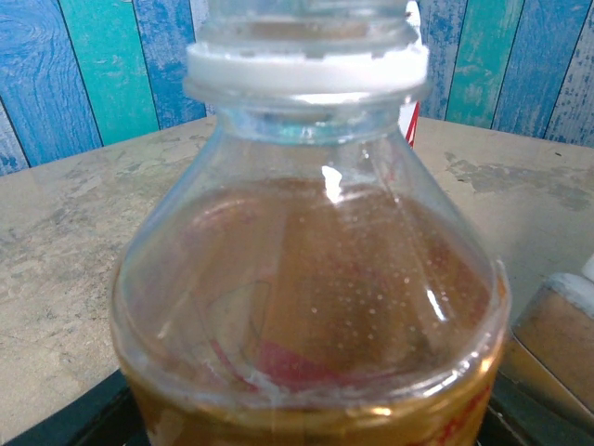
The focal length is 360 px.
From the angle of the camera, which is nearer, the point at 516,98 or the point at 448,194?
the point at 448,194

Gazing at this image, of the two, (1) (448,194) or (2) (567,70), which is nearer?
(1) (448,194)

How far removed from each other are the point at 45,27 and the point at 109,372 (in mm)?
434

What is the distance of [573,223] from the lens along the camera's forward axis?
332mm

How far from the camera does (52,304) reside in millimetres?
242

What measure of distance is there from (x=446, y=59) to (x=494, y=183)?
0.327 m

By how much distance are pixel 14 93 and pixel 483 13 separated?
0.663 m

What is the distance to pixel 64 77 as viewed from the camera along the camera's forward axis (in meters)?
0.455

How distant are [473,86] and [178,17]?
495 millimetres

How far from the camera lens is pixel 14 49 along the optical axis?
0.409 m

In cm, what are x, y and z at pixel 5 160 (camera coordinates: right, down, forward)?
(-35.4, -7.6, 43.1)

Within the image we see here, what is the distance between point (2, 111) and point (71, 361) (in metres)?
0.367

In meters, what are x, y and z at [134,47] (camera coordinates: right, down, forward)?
(-0.234, -0.250, 0.511)

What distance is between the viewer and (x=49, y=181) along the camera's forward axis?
1.332 feet

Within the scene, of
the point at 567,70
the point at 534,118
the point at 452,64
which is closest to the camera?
the point at 567,70

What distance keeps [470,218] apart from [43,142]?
20.08 inches

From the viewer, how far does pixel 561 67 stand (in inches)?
20.88

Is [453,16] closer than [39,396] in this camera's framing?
No

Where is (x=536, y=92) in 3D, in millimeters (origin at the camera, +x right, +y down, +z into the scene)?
(374, -205, 563)

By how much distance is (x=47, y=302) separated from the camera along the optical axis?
0.801 feet

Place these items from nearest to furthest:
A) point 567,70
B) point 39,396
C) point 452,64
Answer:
1. point 39,396
2. point 567,70
3. point 452,64

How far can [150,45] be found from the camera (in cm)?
52.9

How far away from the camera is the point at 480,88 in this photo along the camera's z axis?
0.610 metres
